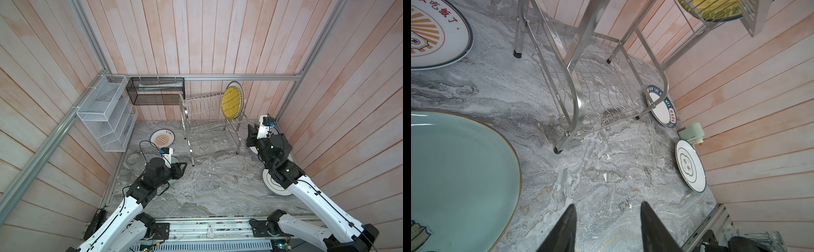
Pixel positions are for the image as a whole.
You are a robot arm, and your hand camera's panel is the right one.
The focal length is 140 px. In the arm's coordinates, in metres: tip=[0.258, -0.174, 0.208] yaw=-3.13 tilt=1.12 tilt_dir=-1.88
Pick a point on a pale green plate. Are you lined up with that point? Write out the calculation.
Pale green plate: pixel (458, 174)
Where the gripper would land if lowered straight down: (540, 219)
Error right in the image: about -0.122 m
Error up in the image: about 0.050 m
Image right, in the arm's axes = (cos(yaw), sin(yaw)) = (cos(-3.13), sin(-3.13)) = (-1.000, -0.012)
Image up, in the arm's axes = (-sin(yaw), cos(yaw)) = (0.012, -1.000)
Move = error right * image right + error up * image up = -0.122 * (-1.000, -0.012) + 0.050 * (0.012, -1.000) = (0.123, -0.049) m
Goal = tip + move = (0.258, -0.174) + (0.123, -0.049) = (0.381, -0.223) m
Distance to move = sqrt(0.123^2 + (-0.049)^2) = 0.132 m
Lined up (within 0.02 m)? 0.132 >= 0.02, so no
